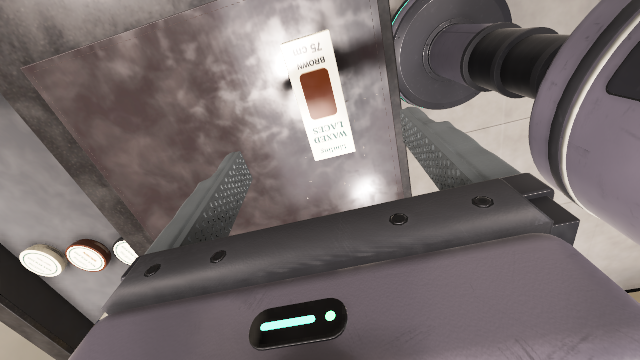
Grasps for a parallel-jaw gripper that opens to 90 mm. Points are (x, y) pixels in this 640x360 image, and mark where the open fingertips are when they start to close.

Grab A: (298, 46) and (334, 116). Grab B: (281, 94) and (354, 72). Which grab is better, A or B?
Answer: B

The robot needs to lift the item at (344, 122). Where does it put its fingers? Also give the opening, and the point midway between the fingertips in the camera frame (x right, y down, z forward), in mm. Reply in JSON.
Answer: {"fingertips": [[291, 105], [351, 89]], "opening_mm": 73, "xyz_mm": [1, -96, 308]}

